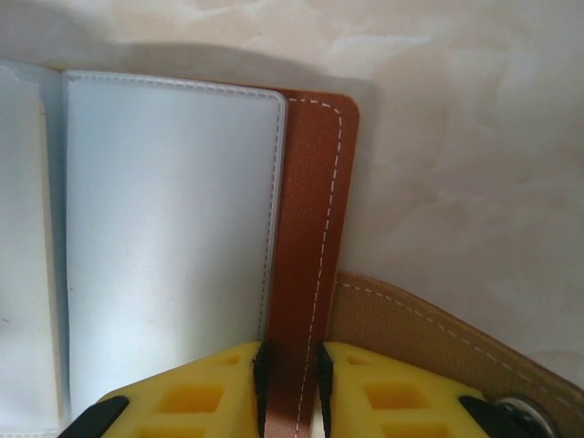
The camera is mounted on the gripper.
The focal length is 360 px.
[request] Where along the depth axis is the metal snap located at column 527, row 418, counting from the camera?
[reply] 0.061 m from the camera.
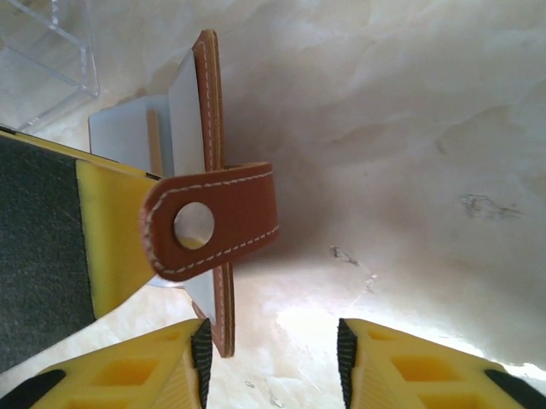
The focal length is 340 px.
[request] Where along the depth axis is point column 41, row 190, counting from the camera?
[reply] 0.067 m from the camera.
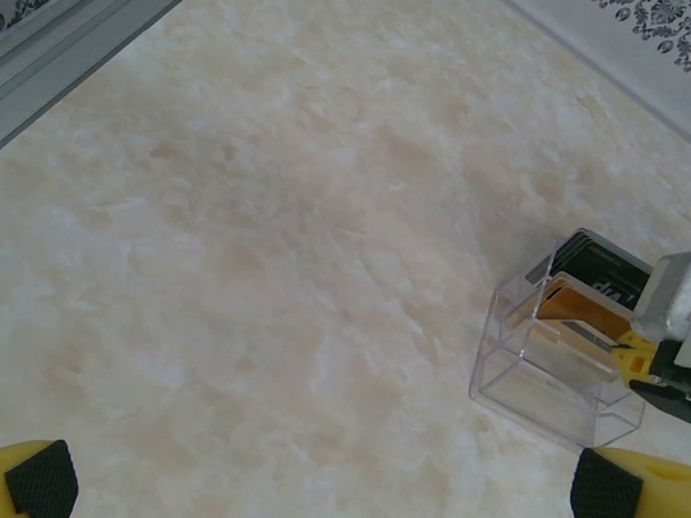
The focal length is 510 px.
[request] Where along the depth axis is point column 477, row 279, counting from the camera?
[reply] 0.408 m from the camera.
